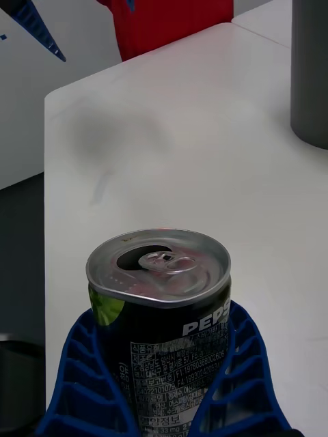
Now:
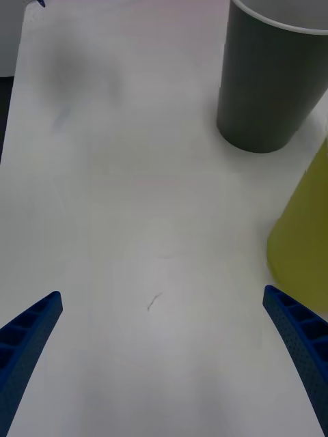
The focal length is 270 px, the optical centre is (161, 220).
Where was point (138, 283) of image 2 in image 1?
[299, 408]
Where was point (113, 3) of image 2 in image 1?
[121, 69]
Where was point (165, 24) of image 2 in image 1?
[181, 67]
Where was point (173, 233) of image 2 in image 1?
[313, 299]
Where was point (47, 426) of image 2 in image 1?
out of view
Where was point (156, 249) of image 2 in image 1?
[299, 333]
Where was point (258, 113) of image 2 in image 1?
out of view
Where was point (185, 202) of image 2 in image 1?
[305, 246]
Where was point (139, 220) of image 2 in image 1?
[250, 291]
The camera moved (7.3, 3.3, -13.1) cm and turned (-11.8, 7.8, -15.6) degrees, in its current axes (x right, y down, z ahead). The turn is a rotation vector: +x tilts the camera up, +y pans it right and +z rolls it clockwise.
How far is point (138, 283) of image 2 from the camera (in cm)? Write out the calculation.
Match in image 1: (299, 408)
Lens distortion: too large to triangulate
Estimated depth ≈ 38.1 cm
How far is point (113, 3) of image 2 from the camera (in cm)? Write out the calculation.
Match in image 1: (121, 69)
Lens distortion: too large to triangulate
Estimated depth ≈ 75.5 cm
